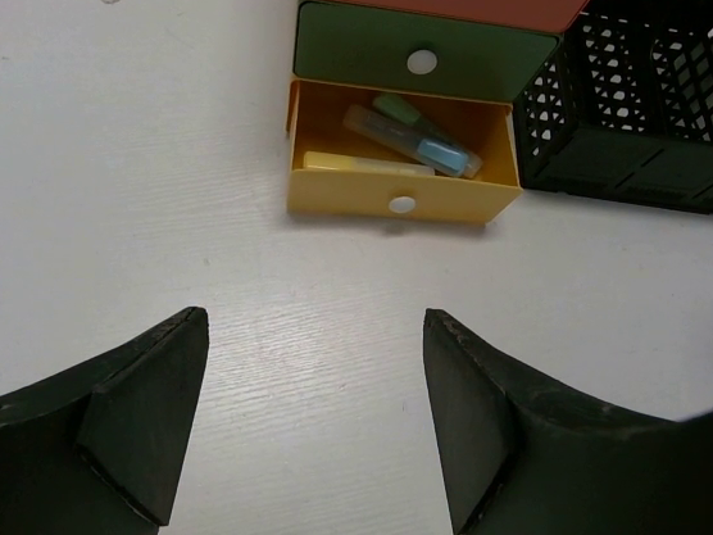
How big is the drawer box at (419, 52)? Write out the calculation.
Real span ≈ 18.3 cm
Edges: (297, 38), (540, 67)
Span in the image = √((540 − 297)² + (67 − 38)²) = 245 px
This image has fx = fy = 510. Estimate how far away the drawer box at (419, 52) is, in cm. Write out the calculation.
Distance from the camera = focal length × real span ÷ span in the image = 510 × 18.3 ÷ 245 = 38.1 cm
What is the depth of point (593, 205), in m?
0.484
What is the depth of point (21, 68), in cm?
45.1
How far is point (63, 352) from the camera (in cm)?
36.0
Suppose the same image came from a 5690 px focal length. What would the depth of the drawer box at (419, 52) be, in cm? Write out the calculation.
Distance from the camera = focal length × real span ÷ span in the image = 5690 × 18.3 ÷ 245 = 425.0 cm
